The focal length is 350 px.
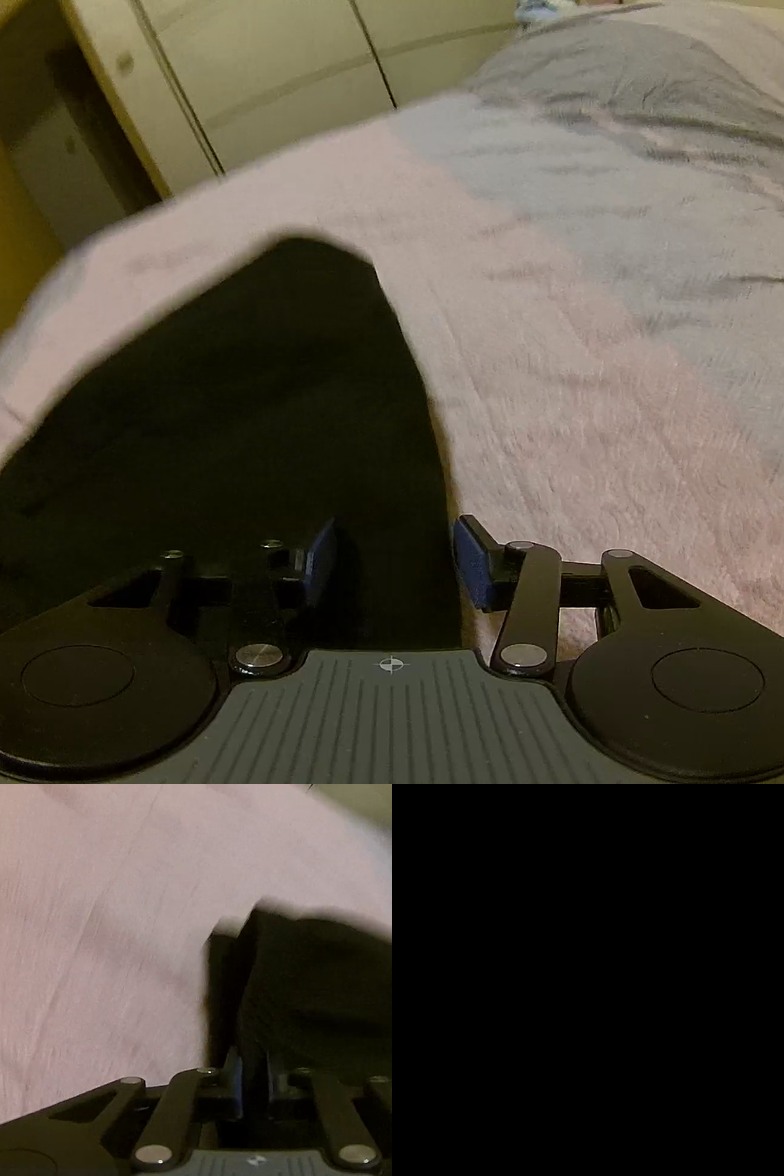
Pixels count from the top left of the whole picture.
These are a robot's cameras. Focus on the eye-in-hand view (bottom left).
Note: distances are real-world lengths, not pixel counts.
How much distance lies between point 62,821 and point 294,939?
0.694ft

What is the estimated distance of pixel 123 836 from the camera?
286mm

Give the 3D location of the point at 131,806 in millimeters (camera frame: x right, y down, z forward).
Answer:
(-75, -182, 334)

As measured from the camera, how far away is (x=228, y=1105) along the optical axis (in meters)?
0.10

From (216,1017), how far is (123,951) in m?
0.07

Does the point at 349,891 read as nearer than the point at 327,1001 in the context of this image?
No

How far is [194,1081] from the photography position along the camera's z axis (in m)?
0.10

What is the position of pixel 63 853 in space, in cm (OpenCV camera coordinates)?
(-10.0, -9.0, 23.0)

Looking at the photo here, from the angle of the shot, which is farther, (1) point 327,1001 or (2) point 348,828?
(2) point 348,828

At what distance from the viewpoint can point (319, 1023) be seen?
0.19 metres

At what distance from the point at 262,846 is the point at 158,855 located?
0.19 m

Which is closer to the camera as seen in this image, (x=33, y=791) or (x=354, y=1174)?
(x=354, y=1174)

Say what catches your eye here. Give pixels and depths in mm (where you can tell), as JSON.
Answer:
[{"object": "black garment", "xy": [346, 998]}, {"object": "pink blanket", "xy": [53, 905], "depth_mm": 194}]

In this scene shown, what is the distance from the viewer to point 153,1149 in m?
0.06

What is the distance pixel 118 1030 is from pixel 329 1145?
4.63 inches

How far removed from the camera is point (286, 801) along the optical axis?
0.64 meters

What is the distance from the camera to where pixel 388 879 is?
683mm

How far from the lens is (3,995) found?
140 millimetres
